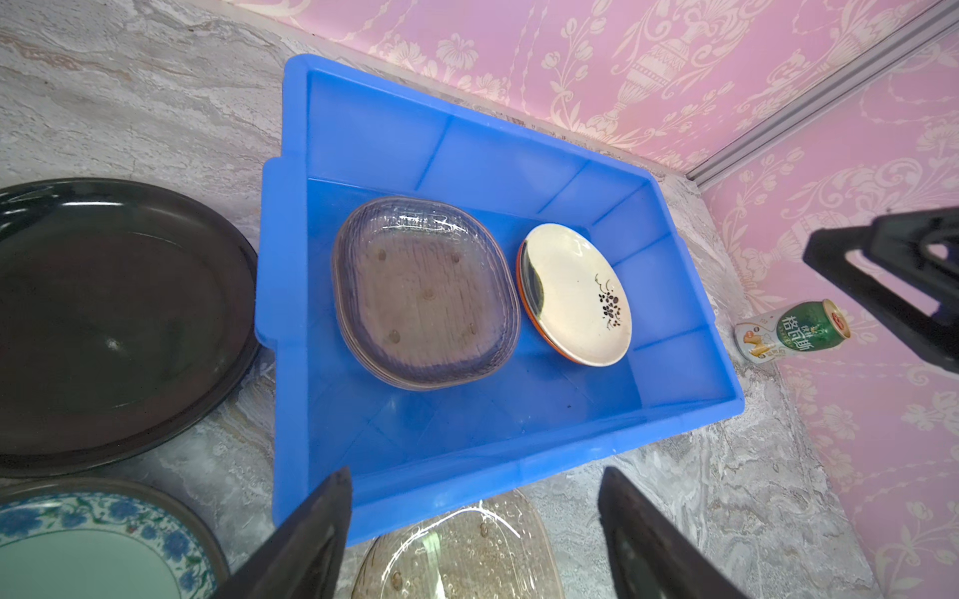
Figure out the three-component gripper-frame offset to the teal-patterned plate at (95, 537). Round it. Reply in plain English.
Move 18 cm to the left, 8 cm down and 4 cm forward.
Figure out the three-component gripper-frame offset to the black plate at (128, 271). Round it. Reply in plain English.
Move 20 cm to the left, 1 cm up and 12 cm forward.
closest to fingertips? the plastic bin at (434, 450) / the cream flowered plate at (571, 290)
Reply in plain English.
The plastic bin is nearest.
